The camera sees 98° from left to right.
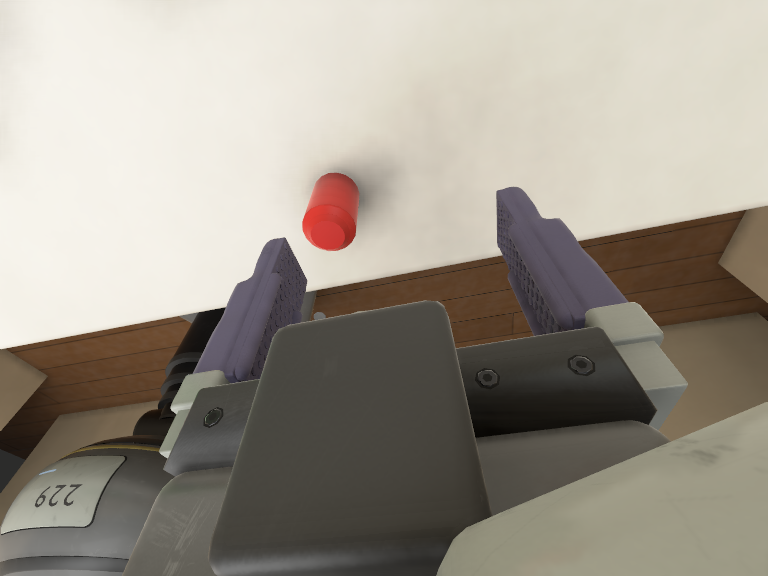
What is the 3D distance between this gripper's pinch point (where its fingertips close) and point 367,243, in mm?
135

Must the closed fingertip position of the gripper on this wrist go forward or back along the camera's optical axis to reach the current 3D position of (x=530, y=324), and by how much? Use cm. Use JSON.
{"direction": "back", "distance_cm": 4.1}

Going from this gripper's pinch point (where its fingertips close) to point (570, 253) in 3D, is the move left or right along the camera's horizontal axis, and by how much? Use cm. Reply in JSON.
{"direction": "right", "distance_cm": 5.3}

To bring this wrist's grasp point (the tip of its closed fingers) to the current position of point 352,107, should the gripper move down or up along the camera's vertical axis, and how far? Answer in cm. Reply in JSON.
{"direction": "up", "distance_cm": 9.6}

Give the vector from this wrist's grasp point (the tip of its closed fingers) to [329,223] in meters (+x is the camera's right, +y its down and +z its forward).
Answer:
(-0.038, -0.018, 0.053)

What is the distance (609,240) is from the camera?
1152 mm

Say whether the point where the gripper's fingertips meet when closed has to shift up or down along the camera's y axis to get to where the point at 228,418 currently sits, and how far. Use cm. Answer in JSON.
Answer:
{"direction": "down", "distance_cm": 5.2}

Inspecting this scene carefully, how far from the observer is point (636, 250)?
1.181 metres

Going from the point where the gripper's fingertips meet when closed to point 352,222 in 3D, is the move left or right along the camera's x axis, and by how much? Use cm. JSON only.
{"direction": "left", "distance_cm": 2.5}

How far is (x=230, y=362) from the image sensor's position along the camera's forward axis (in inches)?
4.01

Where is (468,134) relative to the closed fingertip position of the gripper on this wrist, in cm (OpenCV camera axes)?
(5.4, -8.3, 7.4)

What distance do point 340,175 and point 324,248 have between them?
61 millimetres

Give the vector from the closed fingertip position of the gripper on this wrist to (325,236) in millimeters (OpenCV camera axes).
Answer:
(-42, -11, 60)

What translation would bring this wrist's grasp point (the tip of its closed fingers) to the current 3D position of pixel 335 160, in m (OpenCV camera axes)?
(-0.039, -0.070, 0.085)

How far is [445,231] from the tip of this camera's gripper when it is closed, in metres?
0.137

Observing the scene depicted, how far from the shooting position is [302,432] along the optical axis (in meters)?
0.044

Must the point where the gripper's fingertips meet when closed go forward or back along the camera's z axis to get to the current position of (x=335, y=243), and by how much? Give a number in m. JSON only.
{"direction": "forward", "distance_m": 0.063}

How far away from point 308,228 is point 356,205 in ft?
0.136

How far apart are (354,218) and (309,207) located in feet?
0.098

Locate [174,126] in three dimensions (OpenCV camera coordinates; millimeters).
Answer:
(-141, -109, 225)
